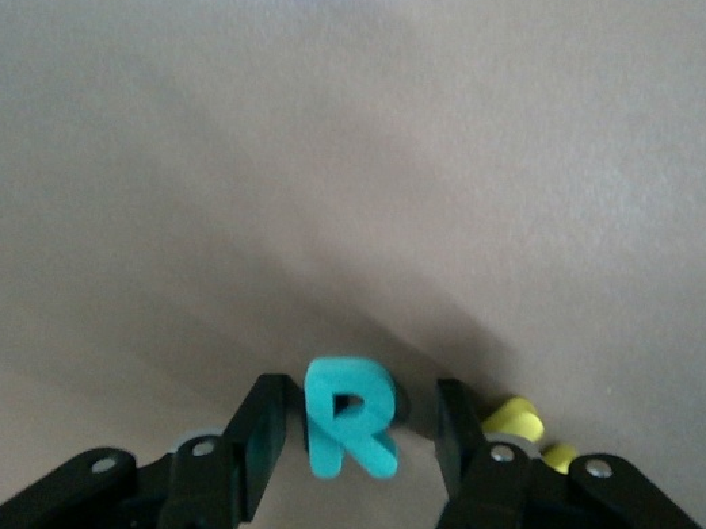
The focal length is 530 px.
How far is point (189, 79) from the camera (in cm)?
13.6
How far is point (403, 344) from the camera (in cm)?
14.9
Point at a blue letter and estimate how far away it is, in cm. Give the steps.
Location: (355, 428)
Edge pixels: (348, 358), (352, 455)
Apparent size = sqrt((352 - 348)^2 + (455 - 358)^2) = 97 px
Real size ≈ 2.8 cm
Depth = focal length * real size / apparent size = 530 * 2.8 / 97 = 15.3 cm
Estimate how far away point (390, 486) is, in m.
0.158
